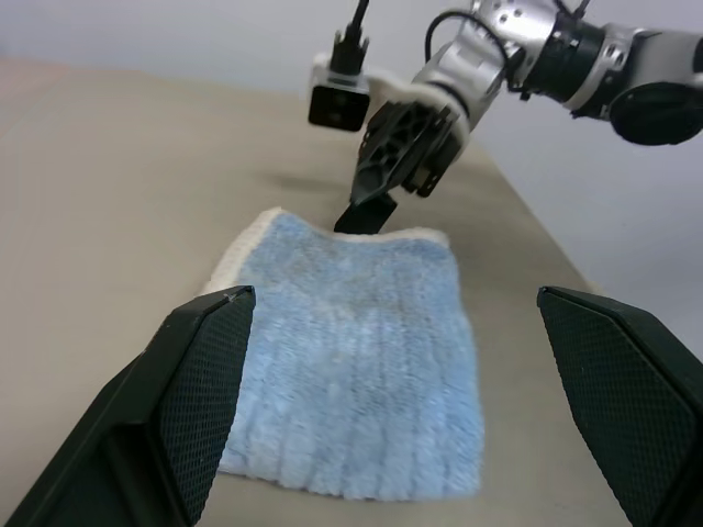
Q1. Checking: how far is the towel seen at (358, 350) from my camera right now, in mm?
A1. 196 mm

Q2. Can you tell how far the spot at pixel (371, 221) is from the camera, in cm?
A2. 28.9 cm

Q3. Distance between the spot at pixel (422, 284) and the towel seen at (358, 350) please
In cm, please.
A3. 6.3 cm

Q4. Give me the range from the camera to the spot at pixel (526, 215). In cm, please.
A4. 37.7 cm

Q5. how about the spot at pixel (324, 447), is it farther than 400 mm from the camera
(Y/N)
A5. N

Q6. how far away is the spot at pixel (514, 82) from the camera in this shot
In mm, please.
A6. 312 mm

